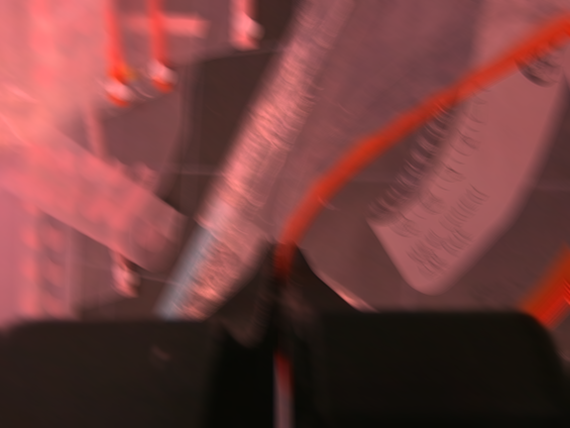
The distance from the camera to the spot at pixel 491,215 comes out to 10.4 in.
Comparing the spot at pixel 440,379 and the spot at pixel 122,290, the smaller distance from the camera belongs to the spot at pixel 440,379.
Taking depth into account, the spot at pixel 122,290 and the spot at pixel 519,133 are 15.0 in apart.
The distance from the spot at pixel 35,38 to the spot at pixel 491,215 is 20.3 in.
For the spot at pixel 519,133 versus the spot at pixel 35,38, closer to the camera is the spot at pixel 519,133.
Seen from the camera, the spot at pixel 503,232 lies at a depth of 10.3 in.
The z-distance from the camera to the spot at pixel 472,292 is 10.7 in.
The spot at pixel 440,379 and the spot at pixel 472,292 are 10.6 in apart.
